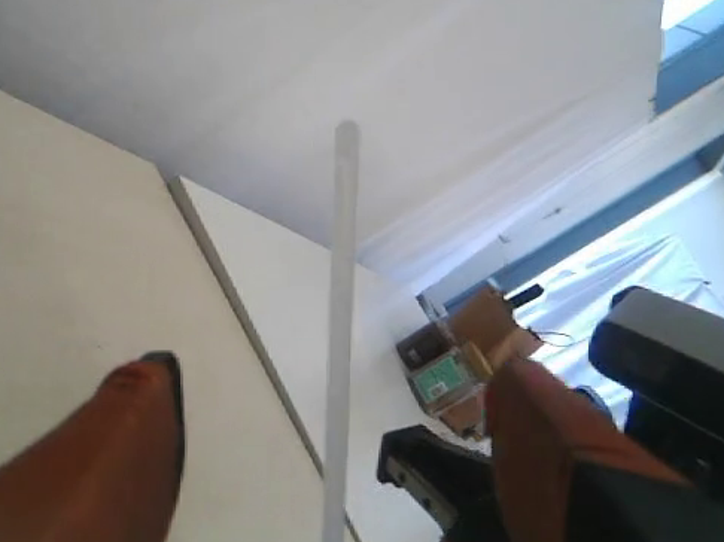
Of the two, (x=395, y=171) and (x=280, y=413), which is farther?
(x=395, y=171)

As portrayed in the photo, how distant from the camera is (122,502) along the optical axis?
92 mm

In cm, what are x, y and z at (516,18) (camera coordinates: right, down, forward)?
(29.6, -48.5, 139.0)

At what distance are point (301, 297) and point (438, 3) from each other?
1.811 ft

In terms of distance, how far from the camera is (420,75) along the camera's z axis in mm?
1386

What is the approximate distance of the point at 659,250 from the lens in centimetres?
360.4

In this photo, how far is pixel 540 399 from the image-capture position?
0.102m

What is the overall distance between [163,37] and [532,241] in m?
2.855

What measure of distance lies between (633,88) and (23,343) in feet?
5.943

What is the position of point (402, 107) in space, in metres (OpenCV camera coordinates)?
(0.083, -0.328, 1.455)

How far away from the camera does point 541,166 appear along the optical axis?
2.122 m

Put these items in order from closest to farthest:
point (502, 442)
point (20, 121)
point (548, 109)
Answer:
point (502, 442) → point (20, 121) → point (548, 109)

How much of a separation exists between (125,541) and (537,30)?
4.983ft

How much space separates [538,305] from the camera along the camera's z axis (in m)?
3.690

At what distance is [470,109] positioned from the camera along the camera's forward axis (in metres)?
1.606

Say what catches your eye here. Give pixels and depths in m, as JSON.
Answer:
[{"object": "brown cardboard box", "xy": [475, 329], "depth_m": 1.589}]

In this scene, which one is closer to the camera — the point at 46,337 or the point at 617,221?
the point at 46,337

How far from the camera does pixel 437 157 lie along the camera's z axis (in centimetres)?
172.0
